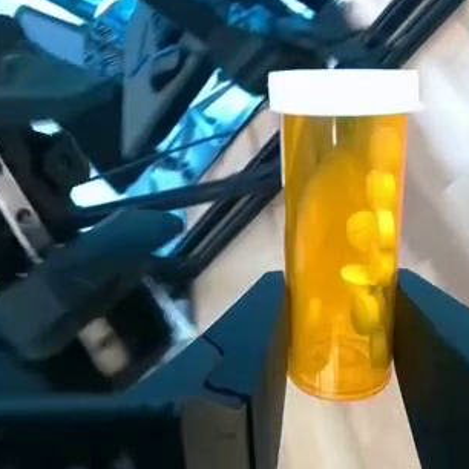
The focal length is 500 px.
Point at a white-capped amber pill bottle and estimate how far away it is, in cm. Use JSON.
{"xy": [344, 108], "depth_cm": 8.4}
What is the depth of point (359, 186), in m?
0.087
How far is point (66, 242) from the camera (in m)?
0.154
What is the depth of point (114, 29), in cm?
255.8
